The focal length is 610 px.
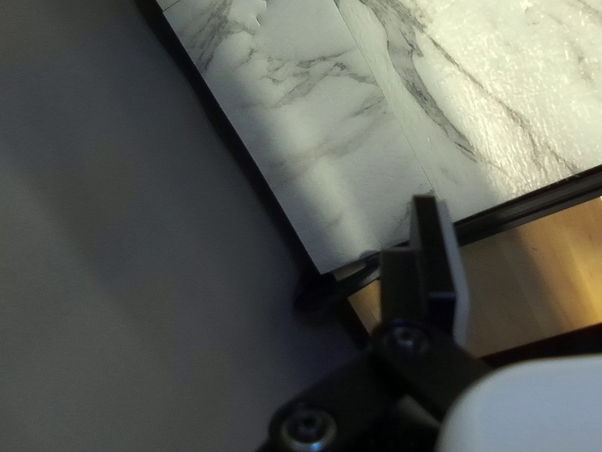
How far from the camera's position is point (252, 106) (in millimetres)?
620

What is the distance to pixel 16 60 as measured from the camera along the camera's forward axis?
0.49 meters

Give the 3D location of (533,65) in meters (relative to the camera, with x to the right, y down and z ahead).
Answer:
(0.199, -0.137, 0.517)

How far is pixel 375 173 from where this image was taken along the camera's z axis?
0.61 meters

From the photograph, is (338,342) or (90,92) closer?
(90,92)

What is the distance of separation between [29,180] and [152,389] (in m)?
0.17

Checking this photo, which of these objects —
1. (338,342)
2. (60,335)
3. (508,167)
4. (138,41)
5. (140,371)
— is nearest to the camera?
(60,335)

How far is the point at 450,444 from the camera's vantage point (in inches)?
3.01

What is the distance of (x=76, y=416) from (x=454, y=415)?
393mm

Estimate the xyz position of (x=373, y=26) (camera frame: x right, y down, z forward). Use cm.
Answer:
(6.4, -17.7, 55.0)

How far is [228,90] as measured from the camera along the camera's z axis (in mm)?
621

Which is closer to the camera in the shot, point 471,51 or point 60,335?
point 60,335

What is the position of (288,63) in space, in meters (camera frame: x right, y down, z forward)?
(-0.010, -0.152, 0.590)

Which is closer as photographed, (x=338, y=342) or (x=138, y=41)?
(x=138, y=41)

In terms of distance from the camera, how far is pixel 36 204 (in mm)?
458

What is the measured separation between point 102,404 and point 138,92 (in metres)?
0.28

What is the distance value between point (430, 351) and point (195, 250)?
48.5 cm

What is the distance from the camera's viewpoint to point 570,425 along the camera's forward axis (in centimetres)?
7.1

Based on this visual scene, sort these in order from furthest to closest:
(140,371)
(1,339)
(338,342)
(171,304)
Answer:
(338,342), (171,304), (140,371), (1,339)

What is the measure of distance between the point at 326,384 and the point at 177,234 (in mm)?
470

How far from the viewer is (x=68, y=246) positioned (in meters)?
0.47

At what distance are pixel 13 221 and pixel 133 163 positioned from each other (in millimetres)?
131

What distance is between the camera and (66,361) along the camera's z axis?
43.2 centimetres
